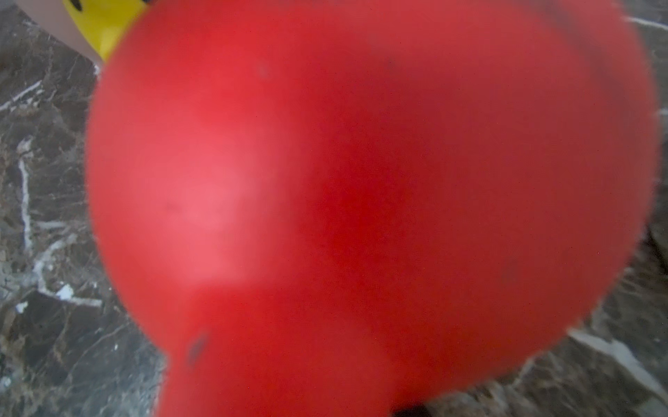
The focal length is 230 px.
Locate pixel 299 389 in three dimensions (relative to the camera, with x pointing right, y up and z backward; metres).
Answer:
(-0.006, -0.032, -0.044)

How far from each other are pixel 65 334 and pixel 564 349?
22.3 centimetres

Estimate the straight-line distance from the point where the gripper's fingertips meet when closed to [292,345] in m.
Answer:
0.058

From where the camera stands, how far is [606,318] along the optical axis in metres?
0.095

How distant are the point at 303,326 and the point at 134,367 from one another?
113 millimetres

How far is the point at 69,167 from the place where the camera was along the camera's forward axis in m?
0.163

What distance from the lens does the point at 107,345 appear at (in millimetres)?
110

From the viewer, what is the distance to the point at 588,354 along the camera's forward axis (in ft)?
0.296

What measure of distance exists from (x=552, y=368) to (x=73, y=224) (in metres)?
0.253

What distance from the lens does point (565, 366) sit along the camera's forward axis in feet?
0.294

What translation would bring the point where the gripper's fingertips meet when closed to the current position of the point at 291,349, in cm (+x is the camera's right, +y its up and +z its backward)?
(-0.8, 2.6, 5.1)

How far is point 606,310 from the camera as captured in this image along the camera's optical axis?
9.6 cm

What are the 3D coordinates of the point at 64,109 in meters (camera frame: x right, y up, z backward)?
(-0.222, 0.075, -0.192)

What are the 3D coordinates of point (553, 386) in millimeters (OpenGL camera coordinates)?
(83, -63, -87)

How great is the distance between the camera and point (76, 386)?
10.4 centimetres

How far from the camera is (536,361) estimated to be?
9.1 cm

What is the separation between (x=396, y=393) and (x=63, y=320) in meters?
0.163

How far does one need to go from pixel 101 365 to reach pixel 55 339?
1.23 inches

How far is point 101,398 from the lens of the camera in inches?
3.97
